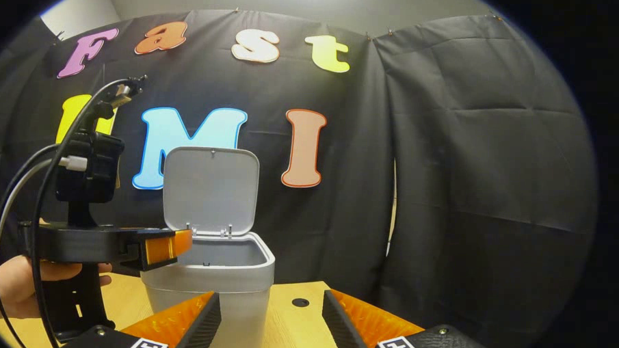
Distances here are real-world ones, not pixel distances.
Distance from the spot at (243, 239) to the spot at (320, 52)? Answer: About 86.7 cm apart.
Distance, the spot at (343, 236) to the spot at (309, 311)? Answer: It's about 36.9 cm.
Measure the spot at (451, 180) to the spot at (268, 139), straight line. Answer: Somewhere around 63.4 cm.
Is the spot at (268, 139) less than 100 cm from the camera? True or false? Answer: True.
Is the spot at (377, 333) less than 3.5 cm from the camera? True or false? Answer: False.
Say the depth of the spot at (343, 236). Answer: Roughly 80.5 cm from the viewpoint.
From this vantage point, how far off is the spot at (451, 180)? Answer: It's roughly 63.3 cm from the lens.
